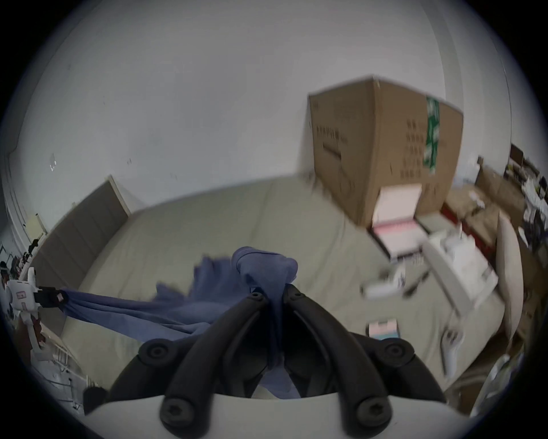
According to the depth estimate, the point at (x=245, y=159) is 92.6 centimetres from the camera.
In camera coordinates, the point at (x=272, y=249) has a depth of 50.2 centimetres.
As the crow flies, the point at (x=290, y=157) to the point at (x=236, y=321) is 98.5 centimetres.
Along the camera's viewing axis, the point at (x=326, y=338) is 5.3 centimetres out.
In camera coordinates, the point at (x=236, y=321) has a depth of 6.6 centimetres.
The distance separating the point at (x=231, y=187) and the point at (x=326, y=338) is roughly 98.4 centimetres.
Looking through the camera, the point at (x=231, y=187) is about 96.3 centimetres away.
